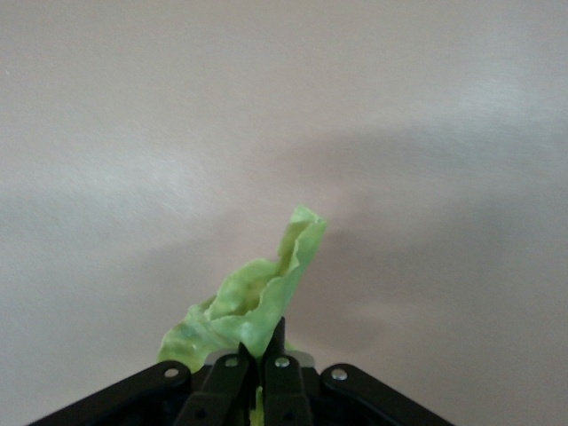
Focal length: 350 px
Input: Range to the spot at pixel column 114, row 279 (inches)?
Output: 9.1 inches.
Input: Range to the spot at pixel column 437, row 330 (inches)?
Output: 9.2 inches.
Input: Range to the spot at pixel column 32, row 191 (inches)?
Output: 8.8 inches.
